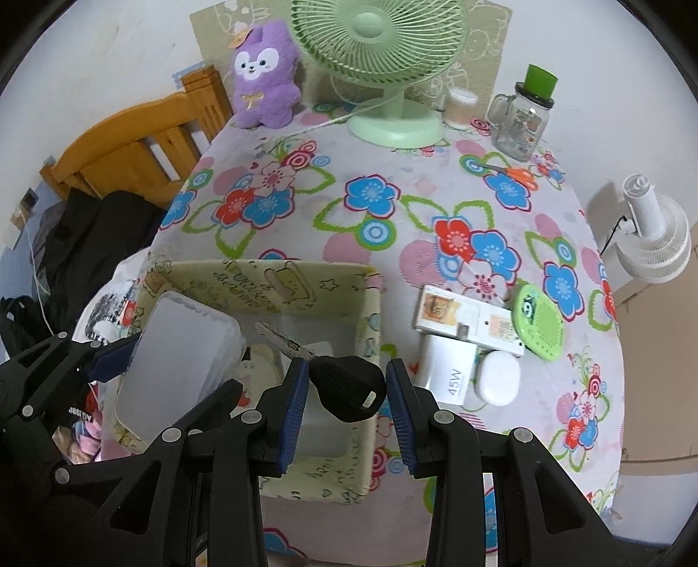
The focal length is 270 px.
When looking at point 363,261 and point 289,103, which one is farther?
point 289,103

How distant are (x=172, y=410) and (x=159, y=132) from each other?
0.71m

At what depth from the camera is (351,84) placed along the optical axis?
415 millimetres

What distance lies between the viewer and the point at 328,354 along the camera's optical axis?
20.3 centimetres

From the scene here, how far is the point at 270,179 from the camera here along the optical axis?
0.36 m

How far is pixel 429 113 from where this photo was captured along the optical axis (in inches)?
15.52

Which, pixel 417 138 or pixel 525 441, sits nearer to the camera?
pixel 525 441

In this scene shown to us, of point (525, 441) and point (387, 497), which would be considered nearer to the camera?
point (525, 441)

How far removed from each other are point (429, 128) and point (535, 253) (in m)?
0.27

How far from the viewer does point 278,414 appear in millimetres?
81

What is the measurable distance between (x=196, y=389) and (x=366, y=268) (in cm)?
12.9

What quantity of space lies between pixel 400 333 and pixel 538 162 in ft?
1.50

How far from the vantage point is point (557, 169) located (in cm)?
36.9

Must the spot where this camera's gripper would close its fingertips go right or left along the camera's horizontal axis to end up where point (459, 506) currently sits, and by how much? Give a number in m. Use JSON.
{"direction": "right", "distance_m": 0.024}

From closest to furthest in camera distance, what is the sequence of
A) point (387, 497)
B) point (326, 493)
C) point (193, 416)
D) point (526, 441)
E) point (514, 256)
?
1. point (526, 441)
2. point (193, 416)
3. point (326, 493)
4. point (387, 497)
5. point (514, 256)

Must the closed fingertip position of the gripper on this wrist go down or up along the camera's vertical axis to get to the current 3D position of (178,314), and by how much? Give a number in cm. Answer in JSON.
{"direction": "up", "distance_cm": 2.8}

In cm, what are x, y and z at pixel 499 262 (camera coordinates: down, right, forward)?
(-4.4, 18.6, 28.8)

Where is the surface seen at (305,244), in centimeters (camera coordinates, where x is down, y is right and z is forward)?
(-6.3, -4.8, 30.7)

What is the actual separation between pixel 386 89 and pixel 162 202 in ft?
2.59

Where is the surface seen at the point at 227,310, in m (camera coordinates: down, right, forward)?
(0.012, -0.123, 0.256)

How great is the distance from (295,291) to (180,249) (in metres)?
0.23

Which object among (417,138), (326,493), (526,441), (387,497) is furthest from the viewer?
(417,138)

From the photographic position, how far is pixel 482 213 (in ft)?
1.05

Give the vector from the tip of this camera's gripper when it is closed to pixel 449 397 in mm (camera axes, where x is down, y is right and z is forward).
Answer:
(49, 87, 80)

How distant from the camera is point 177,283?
0.21 meters

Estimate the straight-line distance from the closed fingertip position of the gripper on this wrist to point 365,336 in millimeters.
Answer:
37

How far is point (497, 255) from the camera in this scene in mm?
292
